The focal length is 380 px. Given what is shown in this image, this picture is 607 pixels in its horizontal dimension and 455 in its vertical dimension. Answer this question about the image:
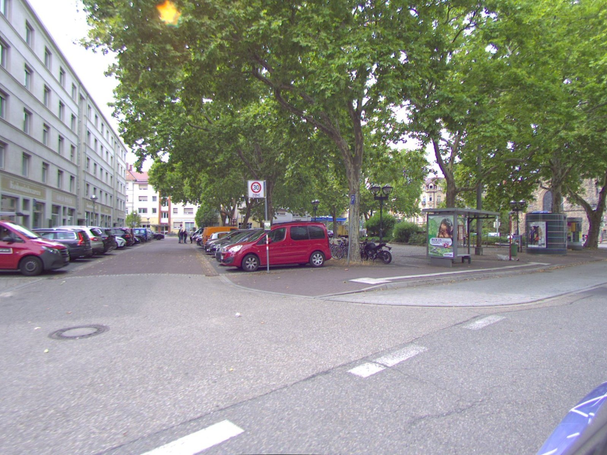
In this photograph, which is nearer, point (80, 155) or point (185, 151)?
point (185, 151)

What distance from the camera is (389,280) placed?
10927 mm

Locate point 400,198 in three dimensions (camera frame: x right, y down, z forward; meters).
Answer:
(17.93, -5.25, 71.62)

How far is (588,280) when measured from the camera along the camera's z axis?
1368cm

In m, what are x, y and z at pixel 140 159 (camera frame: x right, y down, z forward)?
(-13.19, -5.31, 29.64)

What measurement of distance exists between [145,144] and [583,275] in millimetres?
29426

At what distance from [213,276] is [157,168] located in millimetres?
23341

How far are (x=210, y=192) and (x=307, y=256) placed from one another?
34.2 meters

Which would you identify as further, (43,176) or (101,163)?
(101,163)

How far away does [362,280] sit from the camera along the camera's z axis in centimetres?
1059

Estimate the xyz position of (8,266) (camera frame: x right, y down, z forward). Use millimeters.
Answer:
(-9755, 1251, 11907)

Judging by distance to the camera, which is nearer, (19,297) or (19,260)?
(19,297)

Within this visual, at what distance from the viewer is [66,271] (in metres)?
13.3

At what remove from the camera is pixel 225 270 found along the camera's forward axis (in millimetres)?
14041

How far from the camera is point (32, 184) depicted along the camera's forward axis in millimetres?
26561

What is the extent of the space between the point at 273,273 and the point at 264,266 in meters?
2.48

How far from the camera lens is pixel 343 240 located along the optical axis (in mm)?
19723

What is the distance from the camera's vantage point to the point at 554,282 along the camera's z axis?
12.7 m

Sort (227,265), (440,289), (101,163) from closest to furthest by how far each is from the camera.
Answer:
(440,289) < (227,265) < (101,163)

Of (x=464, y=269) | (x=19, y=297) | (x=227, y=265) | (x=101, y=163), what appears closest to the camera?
(x=19, y=297)

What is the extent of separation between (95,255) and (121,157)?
5319 centimetres

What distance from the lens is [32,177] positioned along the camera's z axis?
2658 centimetres

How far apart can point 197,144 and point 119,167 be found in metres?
39.7
